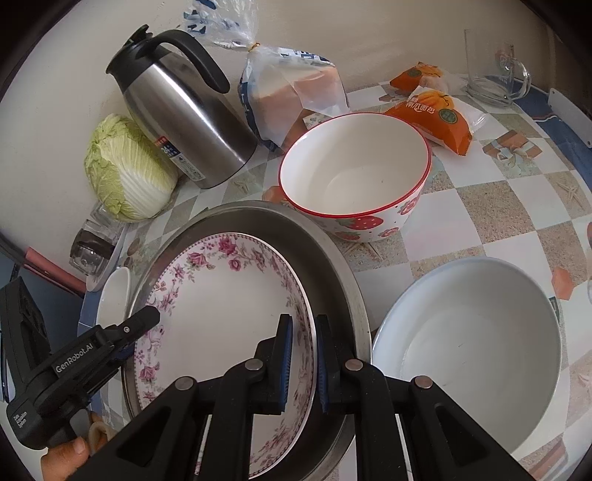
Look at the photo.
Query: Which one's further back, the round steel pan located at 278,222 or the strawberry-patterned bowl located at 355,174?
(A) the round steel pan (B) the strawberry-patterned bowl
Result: B
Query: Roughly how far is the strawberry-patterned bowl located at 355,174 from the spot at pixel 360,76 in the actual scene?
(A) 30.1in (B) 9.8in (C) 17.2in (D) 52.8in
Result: B
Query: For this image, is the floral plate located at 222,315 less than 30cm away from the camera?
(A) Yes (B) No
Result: A
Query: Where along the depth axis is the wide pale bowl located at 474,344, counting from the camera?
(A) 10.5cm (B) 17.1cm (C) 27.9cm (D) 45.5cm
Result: A
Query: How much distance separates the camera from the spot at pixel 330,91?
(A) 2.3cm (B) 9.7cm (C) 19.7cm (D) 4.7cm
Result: C
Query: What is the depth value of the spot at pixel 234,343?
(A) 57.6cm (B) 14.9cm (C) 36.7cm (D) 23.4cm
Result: B
